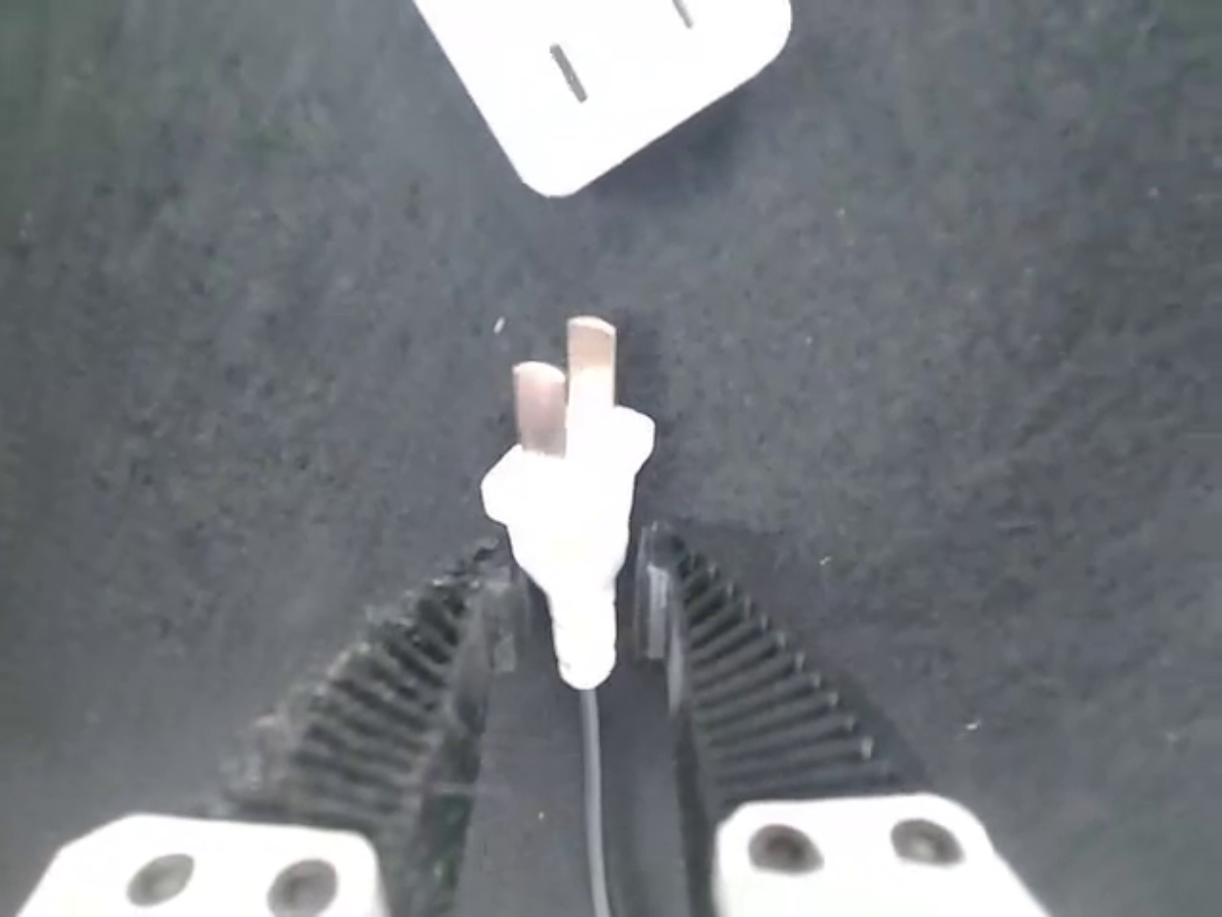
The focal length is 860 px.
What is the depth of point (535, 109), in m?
0.09
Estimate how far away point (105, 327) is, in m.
0.11
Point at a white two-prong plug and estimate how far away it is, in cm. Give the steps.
Location: (562, 488)
Edges: (481, 485), (630, 511)
Size in the image = sqrt((630 - 481)**2 + (511 - 485)**2) = 151 px
Real size ~ 2.0 cm
Depth = focal length * real size / size in the image = 860 * 2.0 / 151 = 11.4 cm
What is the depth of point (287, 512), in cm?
12.1
